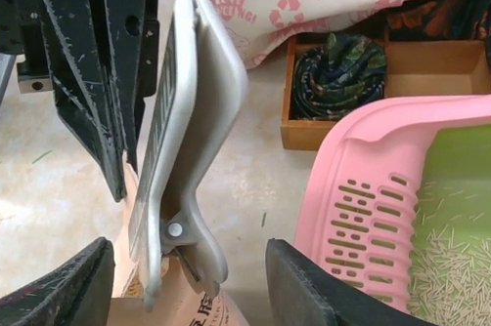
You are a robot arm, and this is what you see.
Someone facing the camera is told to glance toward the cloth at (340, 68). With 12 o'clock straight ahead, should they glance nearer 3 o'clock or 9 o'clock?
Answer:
9 o'clock
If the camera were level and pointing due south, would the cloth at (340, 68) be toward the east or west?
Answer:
West
